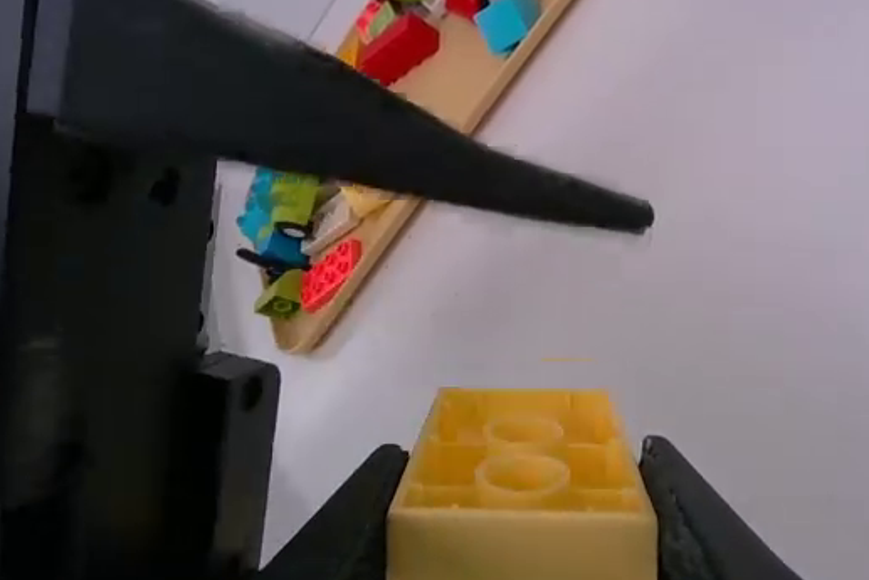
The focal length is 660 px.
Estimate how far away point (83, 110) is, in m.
0.076
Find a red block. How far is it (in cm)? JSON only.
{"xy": [397, 47], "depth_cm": 51.8}
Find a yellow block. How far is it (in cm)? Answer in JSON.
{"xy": [525, 557], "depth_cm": 7.4}
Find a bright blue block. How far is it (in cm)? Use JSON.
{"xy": [506, 21], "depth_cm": 42.6}
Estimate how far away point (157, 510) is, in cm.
12.0
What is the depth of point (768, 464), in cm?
24.0
